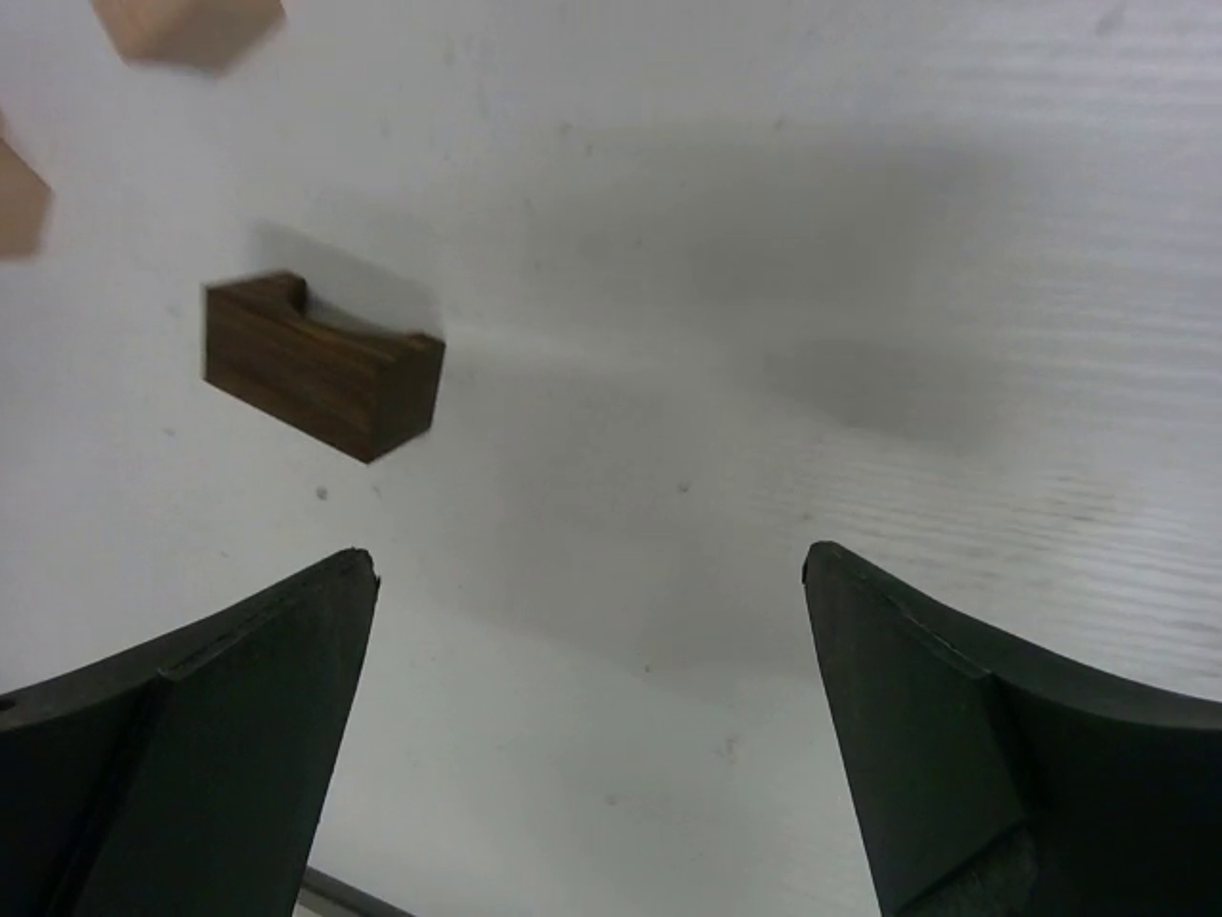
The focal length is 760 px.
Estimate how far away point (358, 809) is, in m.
0.321
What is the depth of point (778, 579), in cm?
20.2
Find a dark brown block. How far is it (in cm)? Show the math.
Position in the image: (358, 390)
Opposite edges: (206, 313), (433, 415)
Size in pixels = sqrt((433 - 206)**2 + (415 - 313)**2) = 249 px
Physical size ~ 6.6 cm
Depth = focal length * physical size / size in pixels = 760 * 6.6 / 249 = 20.1 cm
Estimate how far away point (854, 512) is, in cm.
18.7
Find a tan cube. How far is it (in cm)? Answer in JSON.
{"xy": [188, 33], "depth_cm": 18.3}
